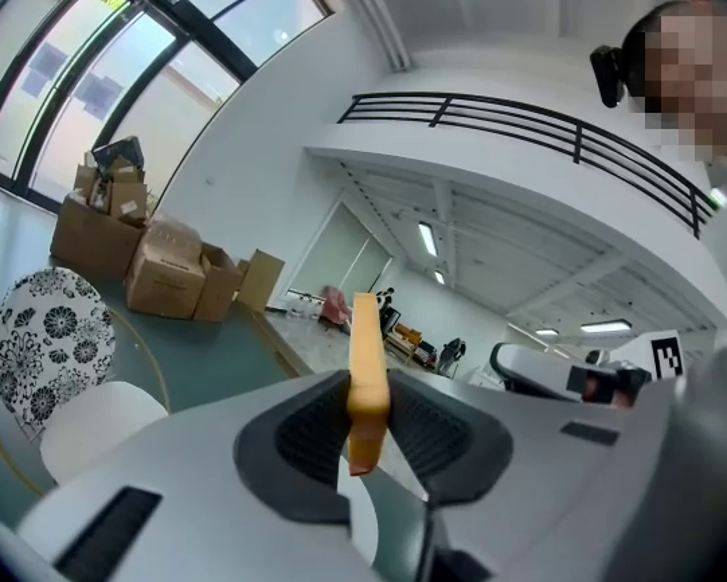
Q: How much farther from the camera is the point at column 350, row 276 than the point at column 235, row 217? Roughly is fine. Spell it out.
A: nine feet
Q: Compare the point at column 417, row 229 with the point at column 284, row 174: which one is closer to the camera?
A: the point at column 284, row 174
Q: How far off is the point at column 350, row 276 from the point at column 241, row 187? Roughly is fine. Spell it out.
A: eleven feet
